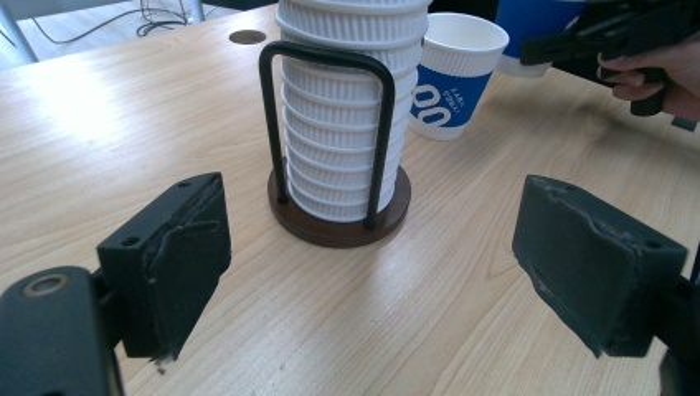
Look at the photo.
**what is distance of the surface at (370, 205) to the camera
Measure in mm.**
226 millimeters

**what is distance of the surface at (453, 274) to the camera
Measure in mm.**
234 millimeters

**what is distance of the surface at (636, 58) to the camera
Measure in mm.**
296 millimeters

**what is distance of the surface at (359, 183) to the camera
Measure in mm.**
220 millimeters

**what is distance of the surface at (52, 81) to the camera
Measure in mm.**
364 millimeters

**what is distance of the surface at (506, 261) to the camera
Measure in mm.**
245 millimeters

